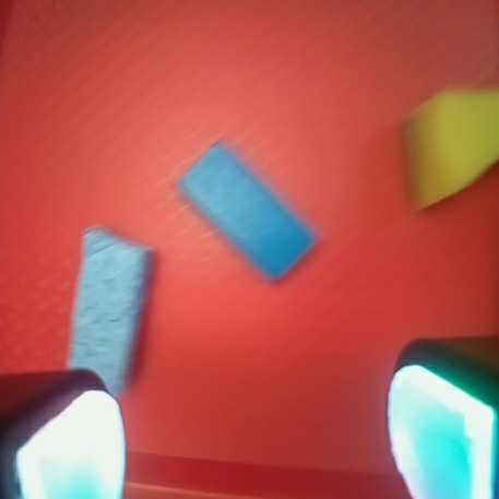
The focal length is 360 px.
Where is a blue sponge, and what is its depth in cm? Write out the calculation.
Pixel: (116, 266)
Endpoints: (75, 308), (140, 316)
Size in pixels = √((140 − 75)² + (316 − 308)²) = 65 px
Real size ≈ 2.7 cm
Depth = focal length × real size / size in pixels = 360 × 2.7 / 65 = 15.0 cm
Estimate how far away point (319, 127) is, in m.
0.169
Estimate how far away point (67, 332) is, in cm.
16.9
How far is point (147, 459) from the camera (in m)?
0.168
